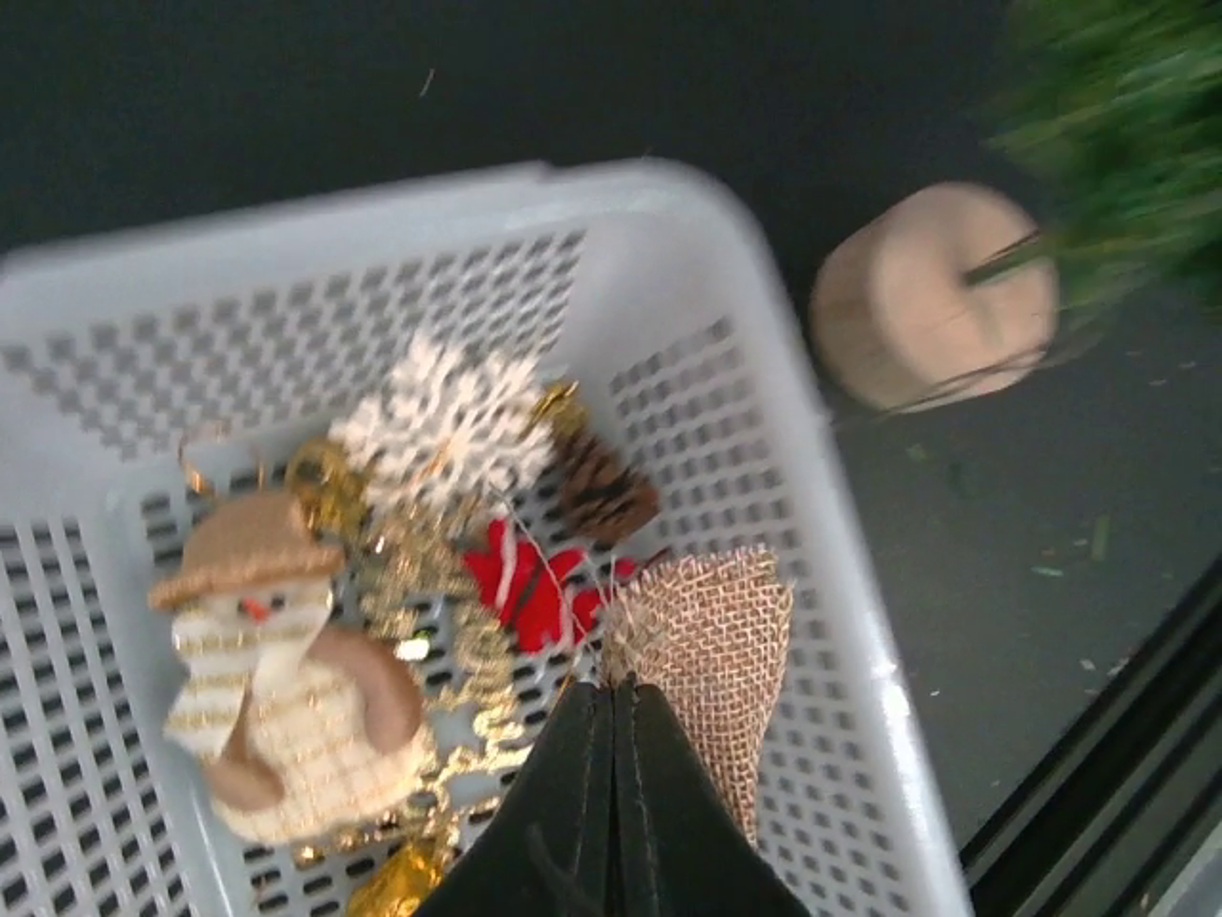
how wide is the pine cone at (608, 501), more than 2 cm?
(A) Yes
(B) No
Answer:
(A) Yes
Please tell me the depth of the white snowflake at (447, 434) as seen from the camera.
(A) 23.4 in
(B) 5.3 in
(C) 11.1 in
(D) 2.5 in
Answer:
(C) 11.1 in
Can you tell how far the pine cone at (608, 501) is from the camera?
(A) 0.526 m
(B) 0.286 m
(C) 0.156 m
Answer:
(B) 0.286 m
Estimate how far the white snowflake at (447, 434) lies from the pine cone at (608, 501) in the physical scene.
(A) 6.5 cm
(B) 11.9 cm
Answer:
(A) 6.5 cm
